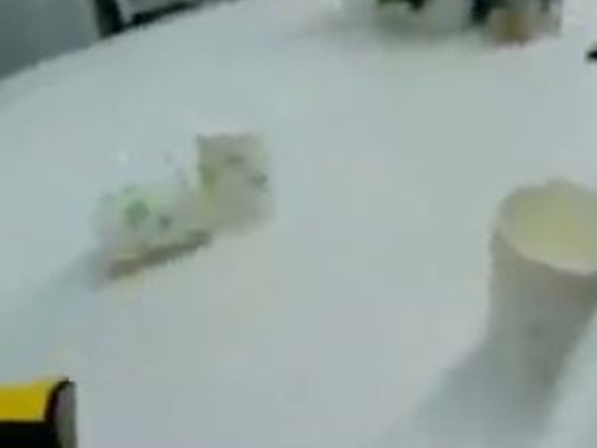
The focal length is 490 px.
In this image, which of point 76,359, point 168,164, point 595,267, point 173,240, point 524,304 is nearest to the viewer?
point 595,267

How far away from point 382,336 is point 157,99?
0.51 metres

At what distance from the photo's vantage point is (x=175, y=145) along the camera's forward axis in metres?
0.54

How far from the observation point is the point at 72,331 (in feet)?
1.06

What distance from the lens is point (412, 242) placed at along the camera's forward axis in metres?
0.37

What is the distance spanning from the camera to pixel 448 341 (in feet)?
0.95

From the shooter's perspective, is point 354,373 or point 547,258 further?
point 354,373

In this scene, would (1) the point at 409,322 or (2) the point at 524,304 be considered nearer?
(2) the point at 524,304

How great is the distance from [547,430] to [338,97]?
0.47 meters

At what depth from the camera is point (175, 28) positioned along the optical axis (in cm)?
102.3

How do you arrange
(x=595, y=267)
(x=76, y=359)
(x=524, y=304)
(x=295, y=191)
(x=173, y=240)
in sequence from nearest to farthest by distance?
(x=595, y=267) < (x=524, y=304) < (x=76, y=359) < (x=173, y=240) < (x=295, y=191)

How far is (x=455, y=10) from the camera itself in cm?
77.7

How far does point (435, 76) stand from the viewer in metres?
0.64

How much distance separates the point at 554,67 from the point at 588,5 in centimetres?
60.0

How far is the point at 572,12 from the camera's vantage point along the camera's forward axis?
93.2 centimetres

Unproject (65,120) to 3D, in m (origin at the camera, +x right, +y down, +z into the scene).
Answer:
(-0.344, -0.142, 0.647)

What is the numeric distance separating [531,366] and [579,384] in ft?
0.13

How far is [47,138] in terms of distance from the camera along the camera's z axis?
1.971ft

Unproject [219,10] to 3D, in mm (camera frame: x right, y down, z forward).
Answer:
(-205, -525, 1125)

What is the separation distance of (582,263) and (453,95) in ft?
1.46

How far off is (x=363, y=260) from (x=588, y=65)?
57.4 cm

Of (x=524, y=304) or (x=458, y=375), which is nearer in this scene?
(x=524, y=304)

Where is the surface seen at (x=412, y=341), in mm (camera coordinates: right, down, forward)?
(70, 74, 294)
